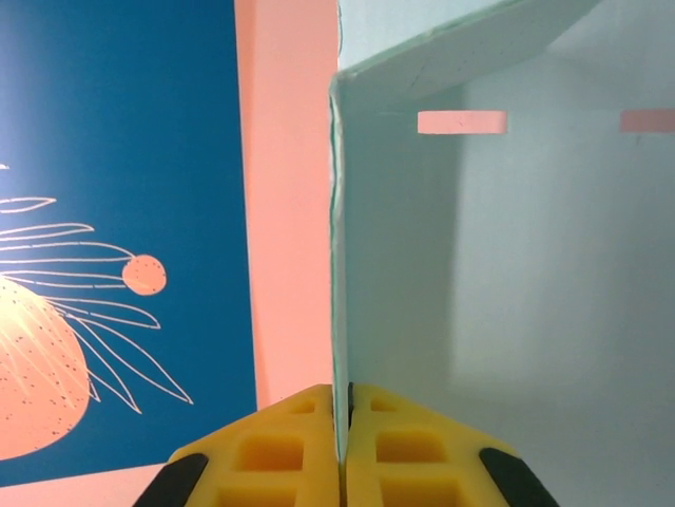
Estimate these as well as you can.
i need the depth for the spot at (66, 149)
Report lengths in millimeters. 327 mm
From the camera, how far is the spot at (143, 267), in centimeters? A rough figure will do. 36 cm
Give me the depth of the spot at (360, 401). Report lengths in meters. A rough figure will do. 0.08 m
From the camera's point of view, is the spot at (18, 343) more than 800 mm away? no
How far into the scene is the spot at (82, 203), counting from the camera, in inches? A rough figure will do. 13 in
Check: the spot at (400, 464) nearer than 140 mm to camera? yes
